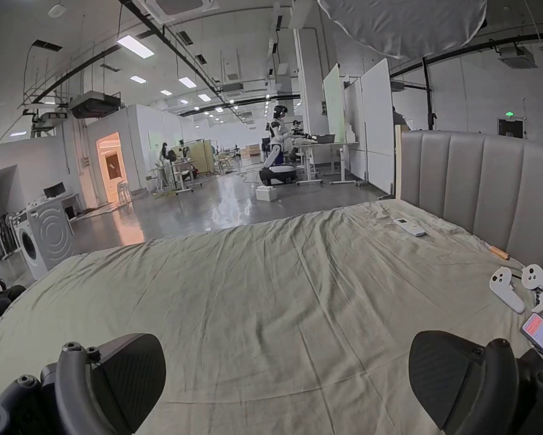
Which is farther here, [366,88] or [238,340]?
[366,88]

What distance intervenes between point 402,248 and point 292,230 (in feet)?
1.346

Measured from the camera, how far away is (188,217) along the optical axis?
3.257 m

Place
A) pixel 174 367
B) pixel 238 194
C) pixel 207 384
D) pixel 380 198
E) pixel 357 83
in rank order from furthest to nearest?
pixel 238 194 → pixel 357 83 → pixel 380 198 → pixel 174 367 → pixel 207 384

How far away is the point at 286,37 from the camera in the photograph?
5.295 metres

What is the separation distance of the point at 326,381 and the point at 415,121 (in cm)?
946.7

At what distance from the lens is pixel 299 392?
26.0cm

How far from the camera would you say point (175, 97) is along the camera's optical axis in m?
6.817

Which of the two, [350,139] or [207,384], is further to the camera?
[350,139]

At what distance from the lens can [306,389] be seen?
26.1 centimetres

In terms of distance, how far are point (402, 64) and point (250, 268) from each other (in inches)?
378.67

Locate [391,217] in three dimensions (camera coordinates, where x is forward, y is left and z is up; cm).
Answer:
(80.7, -48.8, 0.3)

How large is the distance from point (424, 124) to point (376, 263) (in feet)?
29.716

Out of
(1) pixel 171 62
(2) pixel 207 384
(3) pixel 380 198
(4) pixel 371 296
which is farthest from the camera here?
(1) pixel 171 62

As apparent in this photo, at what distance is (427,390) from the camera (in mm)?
58

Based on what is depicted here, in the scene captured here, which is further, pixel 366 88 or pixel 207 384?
pixel 366 88

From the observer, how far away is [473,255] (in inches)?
17.82

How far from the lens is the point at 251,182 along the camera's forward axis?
4.931 metres

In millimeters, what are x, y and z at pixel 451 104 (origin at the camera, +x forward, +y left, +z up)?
(5309, -6229, 4130)

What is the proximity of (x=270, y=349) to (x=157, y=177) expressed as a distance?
689.9cm

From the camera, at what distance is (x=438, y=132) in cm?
67.0

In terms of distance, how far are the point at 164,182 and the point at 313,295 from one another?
675.9 cm

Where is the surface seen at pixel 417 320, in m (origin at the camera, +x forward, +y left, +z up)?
(0.333, -0.285, -0.199)
